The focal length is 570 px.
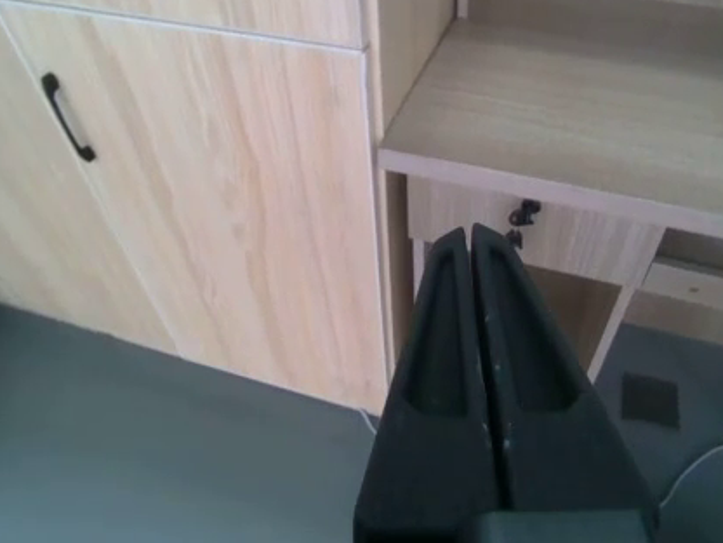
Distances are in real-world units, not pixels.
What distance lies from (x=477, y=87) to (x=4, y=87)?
20.69 inches

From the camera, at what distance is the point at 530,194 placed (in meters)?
0.530

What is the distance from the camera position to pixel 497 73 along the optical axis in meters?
0.634

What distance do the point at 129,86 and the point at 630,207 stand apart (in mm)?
511

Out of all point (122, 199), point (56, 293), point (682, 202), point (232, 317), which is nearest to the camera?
point (682, 202)

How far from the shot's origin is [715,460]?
919 millimetres

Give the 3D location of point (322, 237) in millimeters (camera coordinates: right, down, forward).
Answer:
(-42, -39, 669)

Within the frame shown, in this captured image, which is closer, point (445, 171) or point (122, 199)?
point (445, 171)

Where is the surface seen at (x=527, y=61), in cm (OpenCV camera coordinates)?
(19.6, -24.5, 64.7)

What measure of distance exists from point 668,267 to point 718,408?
587 mm

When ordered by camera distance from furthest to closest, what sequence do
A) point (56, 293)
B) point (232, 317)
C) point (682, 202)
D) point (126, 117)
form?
point (56, 293) → point (232, 317) → point (126, 117) → point (682, 202)

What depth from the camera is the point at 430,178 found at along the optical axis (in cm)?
57.4

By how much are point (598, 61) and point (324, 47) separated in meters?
0.345

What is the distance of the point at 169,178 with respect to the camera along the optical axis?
67.8 centimetres

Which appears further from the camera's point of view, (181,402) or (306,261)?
(181,402)

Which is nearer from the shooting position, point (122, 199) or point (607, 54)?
point (607, 54)

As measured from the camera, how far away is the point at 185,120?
60.8 centimetres

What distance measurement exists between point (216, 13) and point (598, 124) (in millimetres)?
386

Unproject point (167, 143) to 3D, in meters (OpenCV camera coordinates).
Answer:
(-0.209, -0.139, 0.640)

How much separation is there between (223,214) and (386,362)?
1.000 ft

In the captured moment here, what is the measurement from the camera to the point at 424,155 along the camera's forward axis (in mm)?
549

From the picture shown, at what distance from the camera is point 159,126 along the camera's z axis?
626 mm

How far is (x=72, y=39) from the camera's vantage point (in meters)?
0.584
